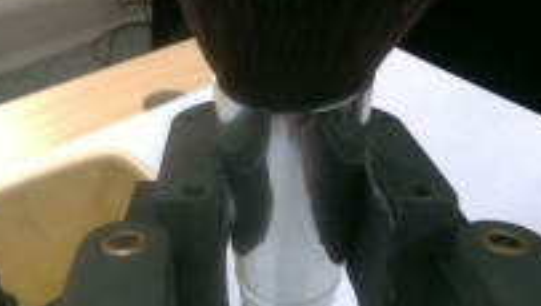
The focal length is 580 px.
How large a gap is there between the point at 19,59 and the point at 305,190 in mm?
1810

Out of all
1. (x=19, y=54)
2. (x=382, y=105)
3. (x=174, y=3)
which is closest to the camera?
(x=382, y=105)

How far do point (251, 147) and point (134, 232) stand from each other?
0.067 ft

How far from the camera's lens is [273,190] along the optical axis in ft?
0.279

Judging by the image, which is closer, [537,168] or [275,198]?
[275,198]

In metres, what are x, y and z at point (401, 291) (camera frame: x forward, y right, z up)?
(0.081, 0.018, -0.019)

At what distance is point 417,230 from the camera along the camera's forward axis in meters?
0.078

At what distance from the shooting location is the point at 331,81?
75mm

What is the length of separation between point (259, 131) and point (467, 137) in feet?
1.506

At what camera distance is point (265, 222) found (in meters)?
0.089

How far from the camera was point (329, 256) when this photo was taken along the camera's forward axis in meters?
0.095

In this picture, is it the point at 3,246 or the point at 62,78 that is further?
the point at 62,78

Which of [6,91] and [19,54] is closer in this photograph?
[6,91]

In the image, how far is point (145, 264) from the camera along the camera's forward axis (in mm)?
66

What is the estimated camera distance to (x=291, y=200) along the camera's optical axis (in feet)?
0.281

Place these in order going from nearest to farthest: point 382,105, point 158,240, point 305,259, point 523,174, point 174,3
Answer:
point 158,240 < point 305,259 < point 523,174 < point 382,105 < point 174,3

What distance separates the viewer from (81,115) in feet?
1.562

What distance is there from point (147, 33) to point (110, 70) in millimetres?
1484

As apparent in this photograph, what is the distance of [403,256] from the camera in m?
0.079

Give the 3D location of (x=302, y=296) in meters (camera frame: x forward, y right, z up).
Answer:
(0.098, 0.005, -0.024)

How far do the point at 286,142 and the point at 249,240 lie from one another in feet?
0.069

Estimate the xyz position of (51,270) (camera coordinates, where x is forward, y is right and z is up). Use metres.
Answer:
(0.264, -0.101, -0.054)

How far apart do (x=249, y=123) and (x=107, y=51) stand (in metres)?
1.871
